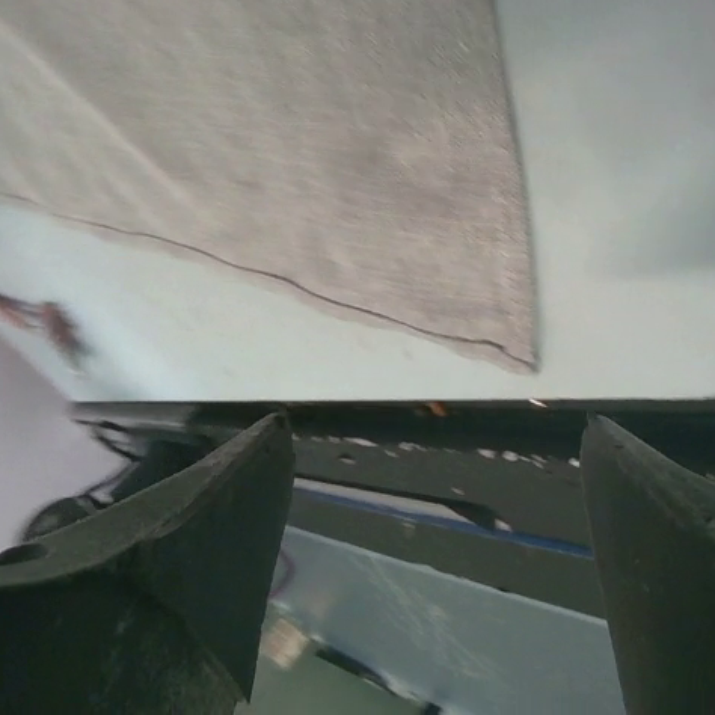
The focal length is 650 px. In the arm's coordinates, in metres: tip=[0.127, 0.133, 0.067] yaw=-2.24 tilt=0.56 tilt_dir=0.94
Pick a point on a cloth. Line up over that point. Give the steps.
Cloth: pixel (266, 130)
Going straight down, the gripper lands at: (552, 267)
Error right in the picture ≈ -0.101 m
Error up in the picture ≈ 0.009 m
Picture right, in the arm's axes = (cos(yaw), sin(yaw)) = (cos(-2.24), sin(-2.24)) = (-0.620, -0.784)
Picture up, in the arm's axes = (-sin(yaw), cos(yaw)) = (0.784, -0.620)
Move = error right · picture right + error up · picture up = -0.101 · (-0.620, -0.784) + 0.009 · (0.784, -0.620) = (0.070, 0.074) m
Goal = tip + move = (0.127, 0.133) + (0.070, 0.074) = (0.197, 0.207) m
Length of the move = √(0.070² + 0.074²) = 0.102 m
Lined up already (within 0.02 m)? 0.102 ≥ 0.02, so no
